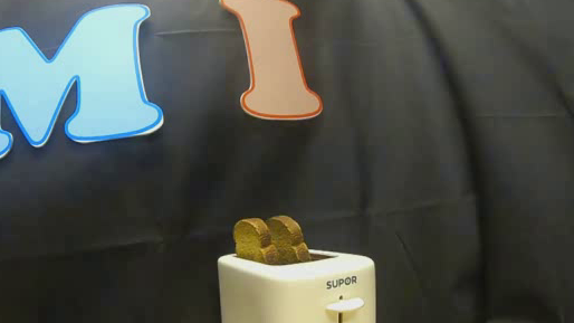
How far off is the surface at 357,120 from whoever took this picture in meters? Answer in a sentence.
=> It's roughly 0.655 meters from the lens.
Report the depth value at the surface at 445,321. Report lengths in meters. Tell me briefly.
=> 0.514 meters.
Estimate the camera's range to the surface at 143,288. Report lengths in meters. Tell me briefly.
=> About 0.459 meters from the camera.
